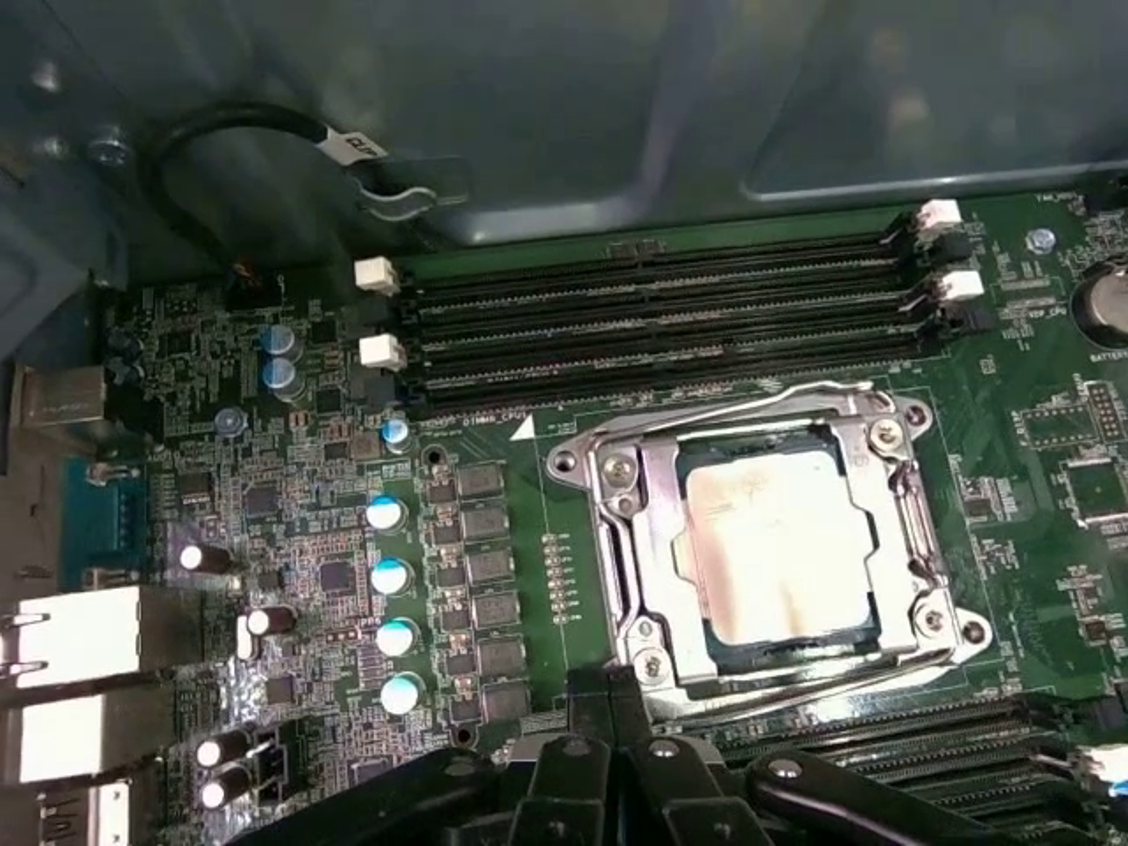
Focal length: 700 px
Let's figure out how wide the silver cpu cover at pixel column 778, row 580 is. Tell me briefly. About 0.08 m, judging by the image.
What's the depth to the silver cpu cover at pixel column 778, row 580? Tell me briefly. Approximately 0.16 m.
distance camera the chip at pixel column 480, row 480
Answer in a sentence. I'd say 0.17 m.
